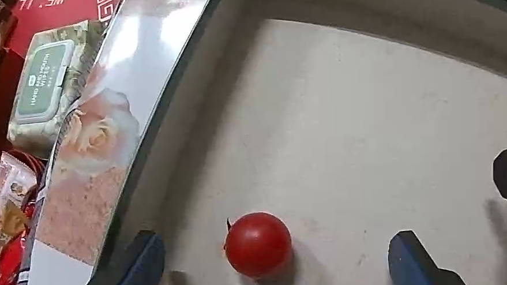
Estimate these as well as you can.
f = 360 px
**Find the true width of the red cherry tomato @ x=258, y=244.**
0.9 inches

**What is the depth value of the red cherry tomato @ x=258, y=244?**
4.4 inches

